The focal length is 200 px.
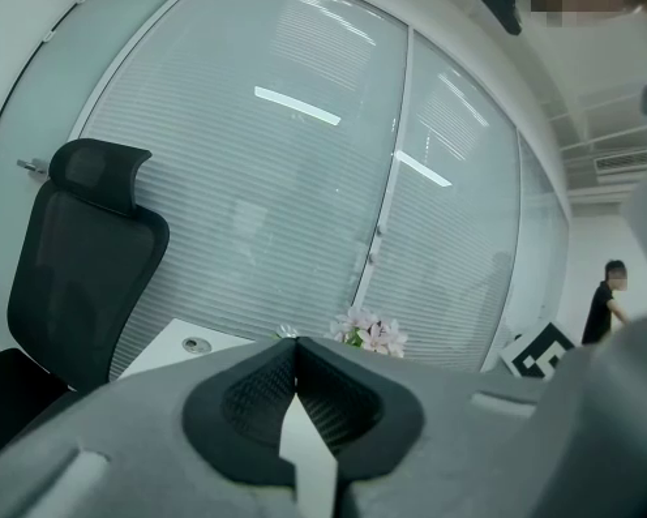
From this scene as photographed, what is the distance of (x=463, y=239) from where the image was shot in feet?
2.70

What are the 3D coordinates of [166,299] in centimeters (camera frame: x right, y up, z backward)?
(-45.8, -12.8, -47.0)

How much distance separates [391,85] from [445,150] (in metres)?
0.36

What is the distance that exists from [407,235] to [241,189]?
58.8 centimetres

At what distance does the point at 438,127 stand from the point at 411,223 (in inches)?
19.49

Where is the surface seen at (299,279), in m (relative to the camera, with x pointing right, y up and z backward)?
(-0.073, -0.064, -0.593)

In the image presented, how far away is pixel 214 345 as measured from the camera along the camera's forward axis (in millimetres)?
407

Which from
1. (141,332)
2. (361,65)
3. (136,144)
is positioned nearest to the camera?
(136,144)

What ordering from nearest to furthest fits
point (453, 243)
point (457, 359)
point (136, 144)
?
point (136, 144)
point (453, 243)
point (457, 359)

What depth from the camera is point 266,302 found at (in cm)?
56.9

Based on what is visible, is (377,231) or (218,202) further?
(377,231)

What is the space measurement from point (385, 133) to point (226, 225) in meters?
0.64

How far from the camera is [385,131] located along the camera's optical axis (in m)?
0.64

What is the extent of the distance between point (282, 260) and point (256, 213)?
158 mm

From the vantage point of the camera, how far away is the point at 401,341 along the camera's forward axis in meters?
0.39

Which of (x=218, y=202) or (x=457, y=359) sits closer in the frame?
(x=218, y=202)

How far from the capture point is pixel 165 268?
0.46 meters

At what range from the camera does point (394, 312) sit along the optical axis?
725 mm

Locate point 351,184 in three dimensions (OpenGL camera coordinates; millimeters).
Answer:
(94, 240, -613)

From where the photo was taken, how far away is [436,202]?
0.74m

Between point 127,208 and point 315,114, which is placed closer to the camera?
point 127,208

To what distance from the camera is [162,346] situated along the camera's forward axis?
0.31m

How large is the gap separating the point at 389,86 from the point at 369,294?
0.82m
